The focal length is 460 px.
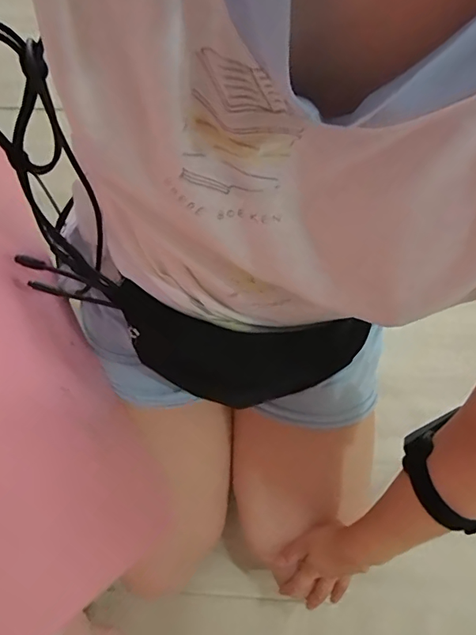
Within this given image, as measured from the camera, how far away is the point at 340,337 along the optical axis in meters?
0.41

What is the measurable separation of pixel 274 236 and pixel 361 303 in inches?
2.65

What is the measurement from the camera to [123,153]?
0.781ft

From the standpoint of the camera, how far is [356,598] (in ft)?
2.21

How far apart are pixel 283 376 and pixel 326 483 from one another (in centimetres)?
18.2

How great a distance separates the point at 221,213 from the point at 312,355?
19.9 cm

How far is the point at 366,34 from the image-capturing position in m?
0.18

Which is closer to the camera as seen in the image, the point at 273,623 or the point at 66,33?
the point at 66,33

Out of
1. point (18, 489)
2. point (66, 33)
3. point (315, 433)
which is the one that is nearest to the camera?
point (66, 33)

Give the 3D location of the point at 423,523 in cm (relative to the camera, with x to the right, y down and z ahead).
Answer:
(16.5, 18.5, 40.4)

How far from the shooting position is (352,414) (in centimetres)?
52.9

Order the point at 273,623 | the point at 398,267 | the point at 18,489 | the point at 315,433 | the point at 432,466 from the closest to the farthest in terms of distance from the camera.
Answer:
the point at 398,267
the point at 18,489
the point at 432,466
the point at 315,433
the point at 273,623

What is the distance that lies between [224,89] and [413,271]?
4.99 inches

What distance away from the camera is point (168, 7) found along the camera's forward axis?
7.12 inches

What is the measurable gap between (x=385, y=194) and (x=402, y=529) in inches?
13.16

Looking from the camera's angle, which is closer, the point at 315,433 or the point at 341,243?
the point at 341,243

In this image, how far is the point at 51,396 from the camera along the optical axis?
1.332 feet

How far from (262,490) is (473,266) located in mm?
406

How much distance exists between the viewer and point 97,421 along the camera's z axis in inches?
16.88

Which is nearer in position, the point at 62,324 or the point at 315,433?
the point at 62,324

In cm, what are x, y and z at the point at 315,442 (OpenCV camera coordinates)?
(9.1, 14.8, 53.9)

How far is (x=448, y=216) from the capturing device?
0.21m

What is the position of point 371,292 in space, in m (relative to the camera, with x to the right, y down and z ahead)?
(0.077, -0.014, 0.268)
